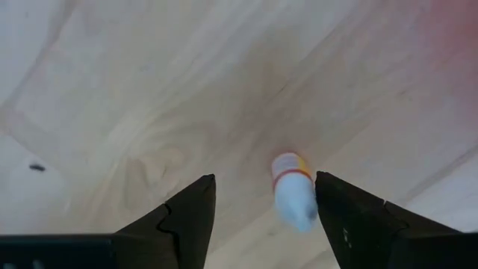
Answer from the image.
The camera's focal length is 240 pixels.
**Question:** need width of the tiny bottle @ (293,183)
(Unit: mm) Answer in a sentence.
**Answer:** It measures about 16 mm.

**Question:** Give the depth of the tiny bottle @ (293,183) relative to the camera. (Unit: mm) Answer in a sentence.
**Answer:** It's 99 mm away.

